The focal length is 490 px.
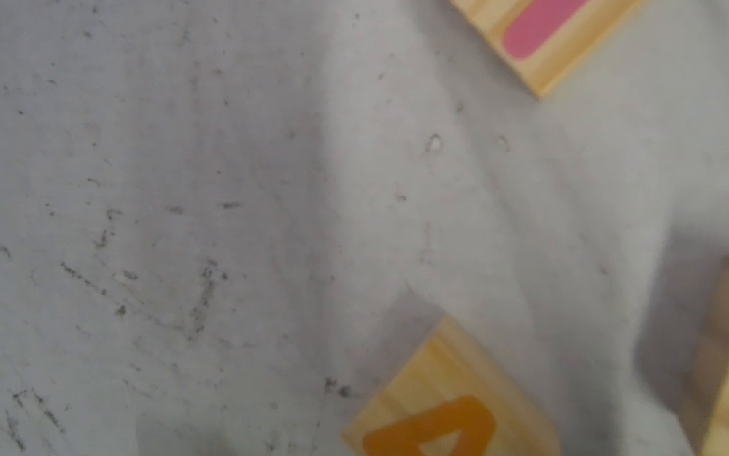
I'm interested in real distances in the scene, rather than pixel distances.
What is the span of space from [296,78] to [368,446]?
0.242 ft

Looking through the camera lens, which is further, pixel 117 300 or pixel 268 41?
pixel 117 300

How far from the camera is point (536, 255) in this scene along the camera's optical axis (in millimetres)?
96

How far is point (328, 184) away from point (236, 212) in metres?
0.026

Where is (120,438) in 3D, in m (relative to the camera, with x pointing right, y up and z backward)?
(-0.071, -0.057, -0.142)

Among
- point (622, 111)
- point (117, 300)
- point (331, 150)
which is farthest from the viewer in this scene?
point (117, 300)

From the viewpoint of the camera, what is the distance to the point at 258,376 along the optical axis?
0.123m

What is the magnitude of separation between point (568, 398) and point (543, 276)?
0.023m

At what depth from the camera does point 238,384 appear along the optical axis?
12.5cm

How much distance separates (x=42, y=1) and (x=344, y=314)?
0.115 metres

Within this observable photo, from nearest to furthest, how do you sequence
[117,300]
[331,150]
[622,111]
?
[622,111]
[331,150]
[117,300]

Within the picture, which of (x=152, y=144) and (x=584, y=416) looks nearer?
(x=584, y=416)

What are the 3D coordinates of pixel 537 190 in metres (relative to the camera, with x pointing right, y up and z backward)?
(0.033, 0.007, -0.094)

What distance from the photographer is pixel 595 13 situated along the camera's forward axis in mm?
76

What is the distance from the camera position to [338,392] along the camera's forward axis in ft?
0.379

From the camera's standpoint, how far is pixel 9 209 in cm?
14.6

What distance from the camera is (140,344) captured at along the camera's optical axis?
0.135m

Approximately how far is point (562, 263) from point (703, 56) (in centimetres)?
4.0

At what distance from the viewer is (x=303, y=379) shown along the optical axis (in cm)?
11.8

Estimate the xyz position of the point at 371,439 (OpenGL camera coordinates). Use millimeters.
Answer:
(1, -39, -98)

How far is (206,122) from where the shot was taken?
11.8 cm

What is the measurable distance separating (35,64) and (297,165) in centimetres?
8.7

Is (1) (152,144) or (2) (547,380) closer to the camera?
(2) (547,380)
